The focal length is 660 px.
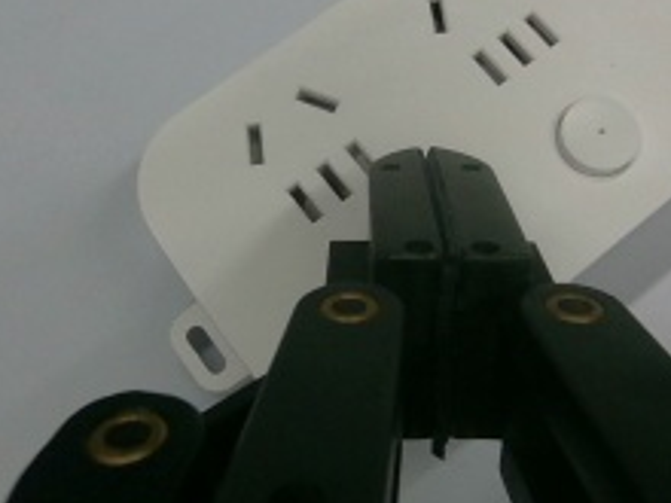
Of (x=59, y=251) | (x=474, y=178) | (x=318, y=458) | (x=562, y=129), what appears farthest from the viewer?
(x=59, y=251)

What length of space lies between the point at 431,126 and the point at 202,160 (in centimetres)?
4.2

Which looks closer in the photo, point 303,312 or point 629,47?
point 303,312

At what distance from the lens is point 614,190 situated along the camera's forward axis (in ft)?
0.38

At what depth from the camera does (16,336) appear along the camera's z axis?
0.484 feet

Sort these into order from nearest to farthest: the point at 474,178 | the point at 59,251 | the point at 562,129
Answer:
the point at 474,178 → the point at 562,129 → the point at 59,251

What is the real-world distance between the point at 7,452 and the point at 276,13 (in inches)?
4.50

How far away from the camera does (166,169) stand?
0.395 feet

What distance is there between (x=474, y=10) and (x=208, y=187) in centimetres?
6.0

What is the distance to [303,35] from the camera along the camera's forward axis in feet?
0.41

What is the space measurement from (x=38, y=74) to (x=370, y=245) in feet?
0.37

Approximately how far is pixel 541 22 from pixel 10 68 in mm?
124

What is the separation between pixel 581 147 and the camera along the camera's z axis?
0.376 ft

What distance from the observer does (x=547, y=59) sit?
12.0cm

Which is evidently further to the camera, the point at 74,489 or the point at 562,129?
the point at 562,129

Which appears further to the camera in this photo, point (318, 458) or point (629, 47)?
point (629, 47)

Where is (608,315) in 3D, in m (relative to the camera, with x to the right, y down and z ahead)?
(0.031, 0.007, 0.074)

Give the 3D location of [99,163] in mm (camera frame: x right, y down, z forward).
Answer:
(-54, -20, 155)

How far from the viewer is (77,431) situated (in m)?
0.06

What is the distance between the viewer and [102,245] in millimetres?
151

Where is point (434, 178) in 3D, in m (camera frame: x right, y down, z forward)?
(0.015, -0.011, 0.097)

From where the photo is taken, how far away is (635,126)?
0.378ft
